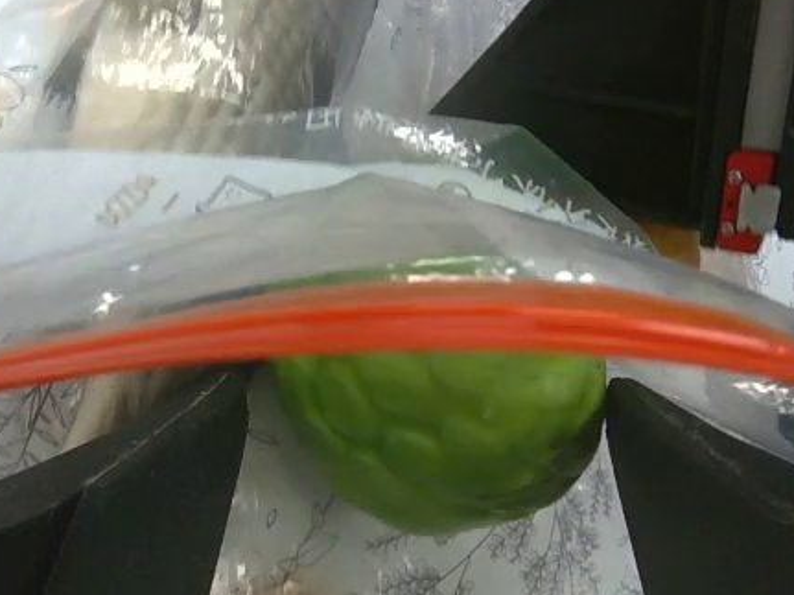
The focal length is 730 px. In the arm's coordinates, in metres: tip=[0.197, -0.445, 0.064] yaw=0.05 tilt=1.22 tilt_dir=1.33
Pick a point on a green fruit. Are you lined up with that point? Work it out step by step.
Green fruit: at (443, 443)
Spot straight below the gripper: (424, 394)
Offset right in the image: about -0.010 m, after correcting for the viewing angle (in raw pixels, the point is right of the landing spot)
Offset up in the image: about -0.011 m
Image right, in the arm's axes = (cos(yaw), sin(yaw)) = (cos(0.05), sin(0.05)) = (0.999, 0.050)
Image up, in the arm's axes = (-sin(yaw), cos(yaw)) = (-0.050, 0.999)
Move = offset right * image right + offset up * image up = -0.010 * (0.999, 0.050) + (-0.011) * (-0.050, 0.999) = (-0.009, -0.011) m
Goal = tip + move = (0.197, -0.445) + (-0.009, -0.011) = (0.188, -0.456) m
Distance to move = sqrt((-0.009)^2 + (-0.011)^2) = 0.014 m
Lined up (within 0.02 m)? 0.014 < 0.02, so yes
